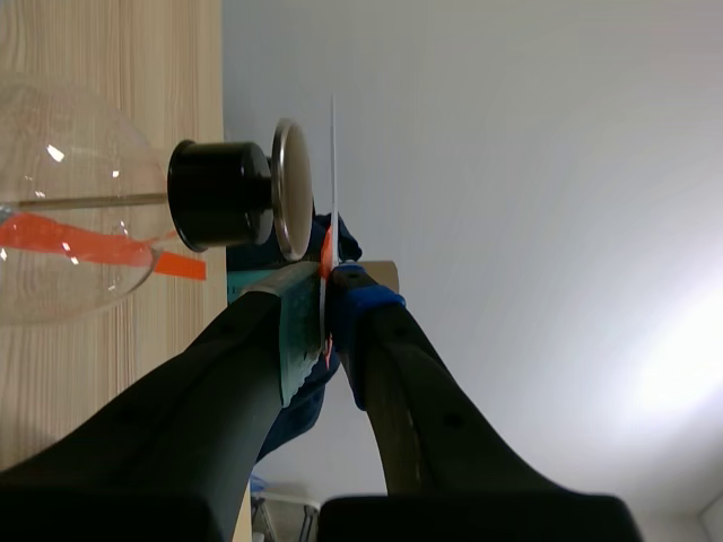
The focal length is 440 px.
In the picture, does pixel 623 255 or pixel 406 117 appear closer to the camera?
pixel 406 117

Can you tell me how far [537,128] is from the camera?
946mm

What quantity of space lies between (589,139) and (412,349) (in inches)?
40.76

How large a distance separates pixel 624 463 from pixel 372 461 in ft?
3.405

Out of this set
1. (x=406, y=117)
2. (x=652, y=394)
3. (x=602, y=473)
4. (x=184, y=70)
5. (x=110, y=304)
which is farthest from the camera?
(x=602, y=473)

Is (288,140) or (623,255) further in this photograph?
(623,255)

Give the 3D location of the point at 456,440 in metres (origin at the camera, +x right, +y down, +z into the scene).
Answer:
(0.013, 0.025, 0.063)

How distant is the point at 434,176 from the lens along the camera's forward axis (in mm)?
1014

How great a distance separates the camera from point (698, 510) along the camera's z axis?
6.739ft

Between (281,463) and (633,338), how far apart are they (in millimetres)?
1396

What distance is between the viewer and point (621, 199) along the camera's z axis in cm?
103.4

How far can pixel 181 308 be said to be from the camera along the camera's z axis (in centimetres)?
39.3

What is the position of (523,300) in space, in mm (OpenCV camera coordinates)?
(431, 91, 1229)

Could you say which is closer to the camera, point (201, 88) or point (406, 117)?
point (201, 88)

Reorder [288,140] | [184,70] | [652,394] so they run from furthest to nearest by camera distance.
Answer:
[652,394] > [184,70] > [288,140]

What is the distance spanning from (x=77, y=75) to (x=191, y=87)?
0.182 meters

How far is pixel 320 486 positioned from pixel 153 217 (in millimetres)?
2038

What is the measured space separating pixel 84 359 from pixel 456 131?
85.5 centimetres

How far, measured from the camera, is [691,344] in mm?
1324

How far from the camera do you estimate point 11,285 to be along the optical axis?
0.214 meters

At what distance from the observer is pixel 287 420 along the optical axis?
0.621 meters

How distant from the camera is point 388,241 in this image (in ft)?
3.668

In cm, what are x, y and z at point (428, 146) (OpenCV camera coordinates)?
(13.2, -26.9, 97.4)
